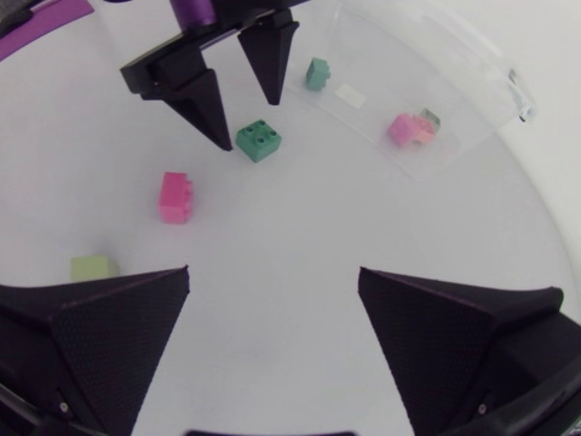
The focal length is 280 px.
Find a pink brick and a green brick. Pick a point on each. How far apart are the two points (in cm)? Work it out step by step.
Pink brick: pixel (176, 195), depth ≈ 20.0 cm
Green brick: pixel (259, 139), depth ≈ 25.5 cm
Gap in the image plane ≈ 8.1 cm
Depth gap = 25.5 - 20.0 = 5.5 cm
Distance = √(gap in the image plane² + depth gap²) = √(8.1² + 5.5²) = 9.8 cm
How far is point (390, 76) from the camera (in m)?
0.247
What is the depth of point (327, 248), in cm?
24.4
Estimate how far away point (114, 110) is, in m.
0.259
